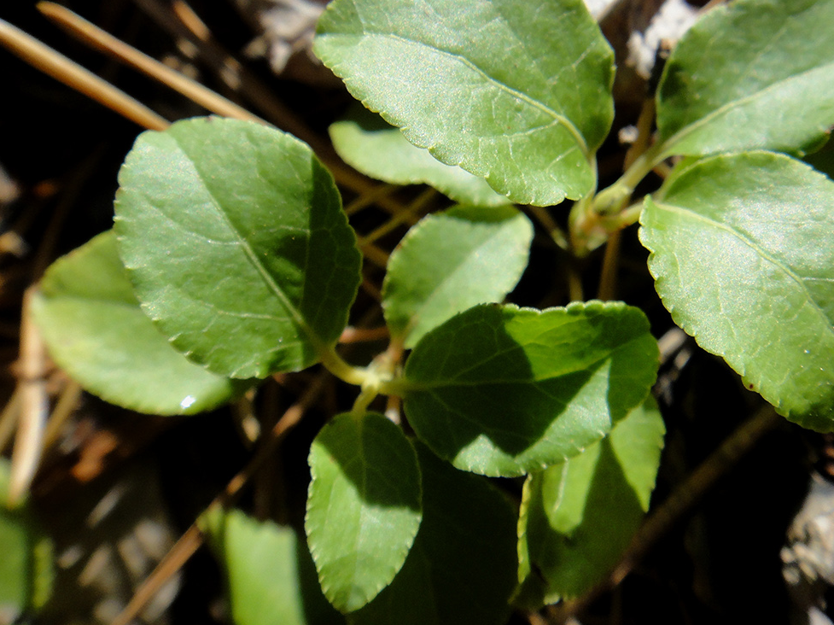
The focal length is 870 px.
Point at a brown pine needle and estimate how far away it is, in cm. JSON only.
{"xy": [144, 63], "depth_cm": 9.1}
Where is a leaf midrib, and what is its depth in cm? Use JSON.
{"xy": [755, 96], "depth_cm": 7.6}
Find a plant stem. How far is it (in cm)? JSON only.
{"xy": [609, 267], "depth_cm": 8.5}
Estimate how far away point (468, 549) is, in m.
0.075
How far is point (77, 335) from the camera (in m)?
0.081
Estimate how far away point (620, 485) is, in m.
0.074
